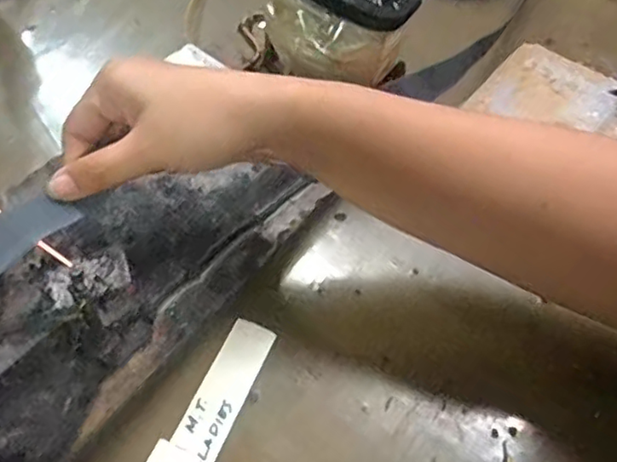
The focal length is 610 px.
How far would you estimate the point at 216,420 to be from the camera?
0.328 meters

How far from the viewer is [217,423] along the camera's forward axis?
327 millimetres

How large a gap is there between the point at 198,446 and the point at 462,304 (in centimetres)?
17.9

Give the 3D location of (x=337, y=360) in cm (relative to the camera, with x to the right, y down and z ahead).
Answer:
(1.6, 7.4, 35.3)

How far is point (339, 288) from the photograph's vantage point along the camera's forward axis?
15.00 inches

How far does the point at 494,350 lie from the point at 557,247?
10.5 centimetres

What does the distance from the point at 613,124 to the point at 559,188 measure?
9.31 inches

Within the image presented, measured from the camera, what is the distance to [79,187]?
0.286 meters

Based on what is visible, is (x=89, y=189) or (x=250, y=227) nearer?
(x=89, y=189)

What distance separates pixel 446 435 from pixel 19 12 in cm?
46.2

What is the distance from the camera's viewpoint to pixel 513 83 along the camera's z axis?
0.503 meters

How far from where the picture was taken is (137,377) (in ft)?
1.007

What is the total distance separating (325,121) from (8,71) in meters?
0.302

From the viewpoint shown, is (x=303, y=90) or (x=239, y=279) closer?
(x=303, y=90)

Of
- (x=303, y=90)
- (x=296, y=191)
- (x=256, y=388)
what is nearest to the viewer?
(x=303, y=90)

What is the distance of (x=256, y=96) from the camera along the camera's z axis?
0.904ft

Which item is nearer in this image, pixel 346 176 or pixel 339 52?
pixel 346 176

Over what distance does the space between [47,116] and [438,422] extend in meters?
0.329

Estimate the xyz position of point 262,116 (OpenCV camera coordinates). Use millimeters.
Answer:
(-21, -52, 274)

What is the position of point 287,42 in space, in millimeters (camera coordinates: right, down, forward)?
(-13, -120, 382)

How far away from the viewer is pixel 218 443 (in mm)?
321

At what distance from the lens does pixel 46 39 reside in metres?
0.481

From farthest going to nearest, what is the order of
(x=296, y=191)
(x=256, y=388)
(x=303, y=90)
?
(x=296, y=191) > (x=256, y=388) > (x=303, y=90)
